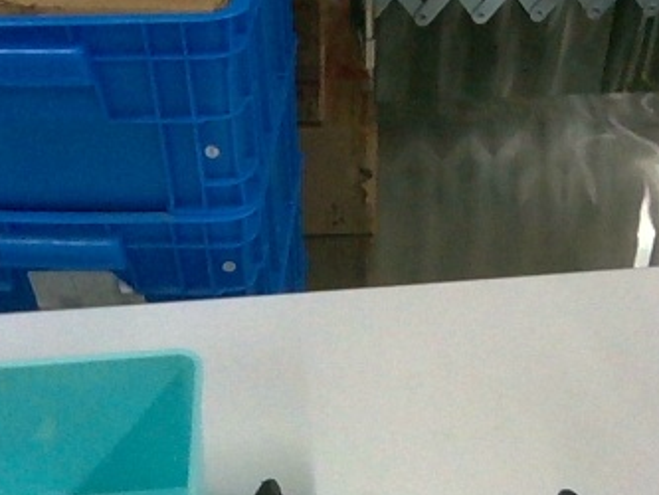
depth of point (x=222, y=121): 0.587 m
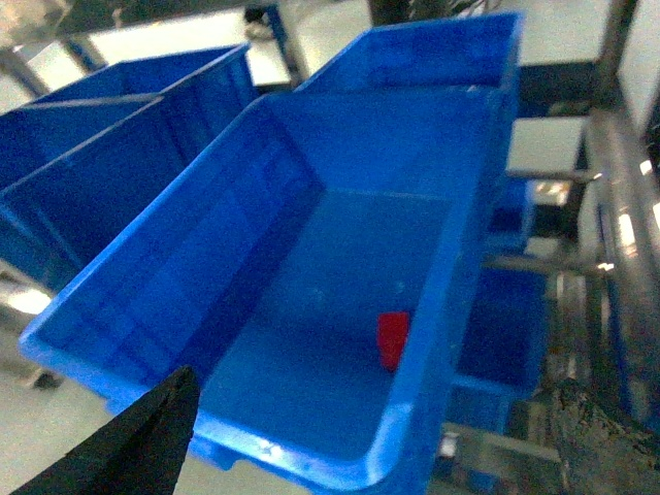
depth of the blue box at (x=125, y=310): 0.415 m
